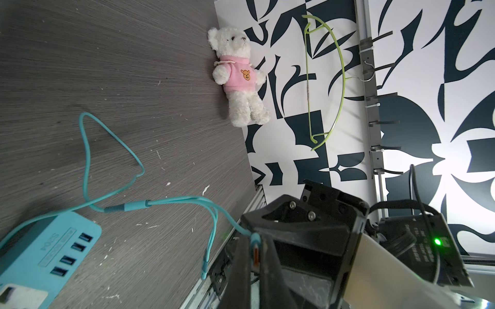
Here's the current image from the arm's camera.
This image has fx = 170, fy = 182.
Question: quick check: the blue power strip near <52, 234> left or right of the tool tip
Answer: Left.

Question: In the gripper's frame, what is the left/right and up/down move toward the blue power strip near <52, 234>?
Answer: Left: 20.1 cm / down: 6.3 cm.

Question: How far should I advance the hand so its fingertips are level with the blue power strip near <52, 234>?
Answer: About 5.7 cm.

